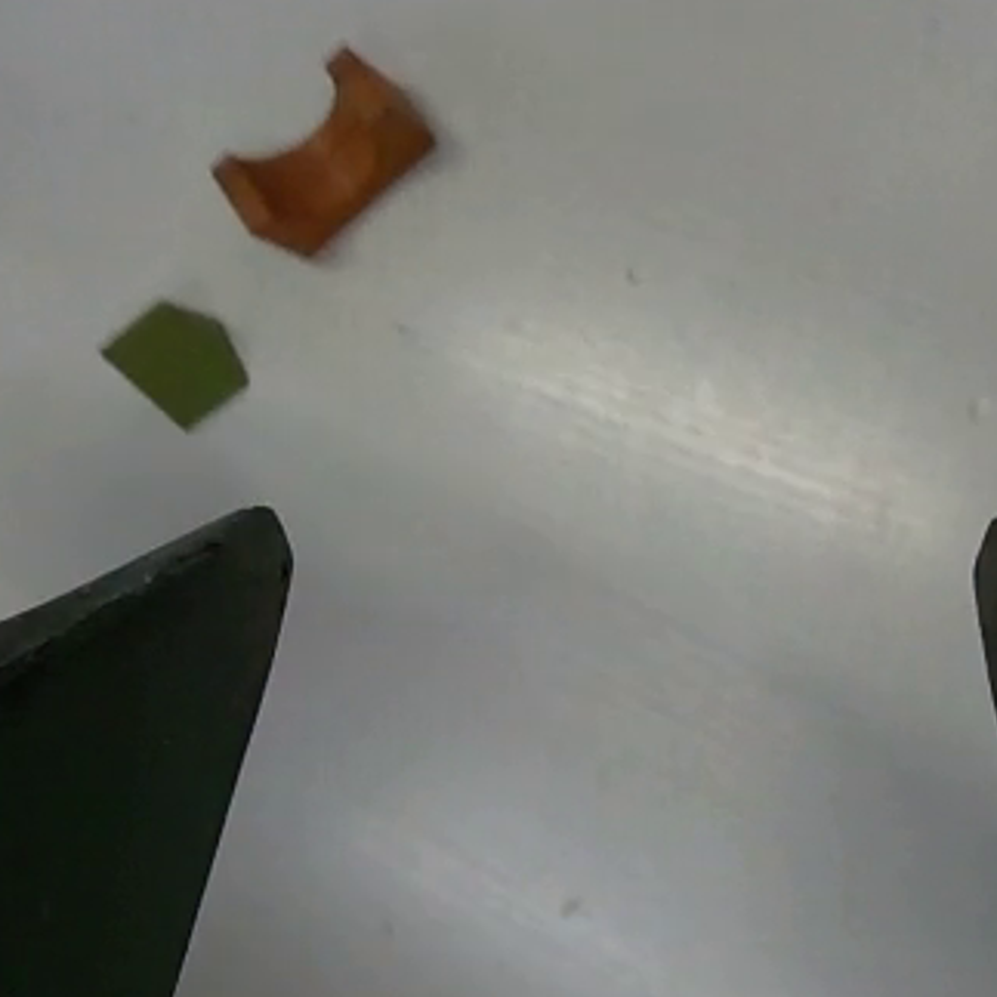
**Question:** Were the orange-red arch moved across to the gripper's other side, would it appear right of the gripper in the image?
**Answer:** yes

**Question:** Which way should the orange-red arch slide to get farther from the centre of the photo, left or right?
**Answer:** left

